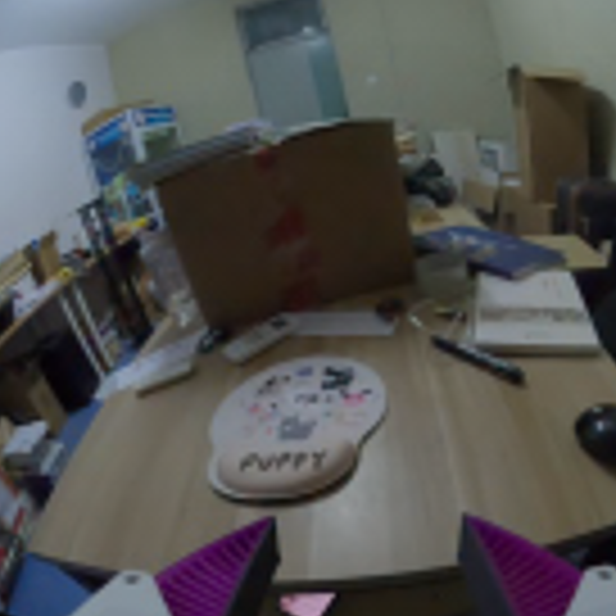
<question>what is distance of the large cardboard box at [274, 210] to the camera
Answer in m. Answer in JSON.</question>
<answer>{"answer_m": 0.671}</answer>
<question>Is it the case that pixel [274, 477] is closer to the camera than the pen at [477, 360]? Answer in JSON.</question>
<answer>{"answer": true}</answer>
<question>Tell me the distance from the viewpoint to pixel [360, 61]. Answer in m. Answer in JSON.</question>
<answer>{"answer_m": 3.292}</answer>
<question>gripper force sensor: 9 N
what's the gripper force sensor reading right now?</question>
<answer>the gripper force sensor reads 9 N.</answer>
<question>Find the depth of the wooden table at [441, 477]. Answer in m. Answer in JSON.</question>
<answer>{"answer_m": 0.333}</answer>
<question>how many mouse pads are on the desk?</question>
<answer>there is one mouse pad on the desk.</answer>
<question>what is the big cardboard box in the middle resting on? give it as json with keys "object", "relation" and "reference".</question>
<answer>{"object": "cardboard box", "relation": "on", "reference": "wooden desk"}</answer>
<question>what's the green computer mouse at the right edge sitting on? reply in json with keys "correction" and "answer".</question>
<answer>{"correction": "the mouse is black, not green", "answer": "the wooden desk"}</answer>
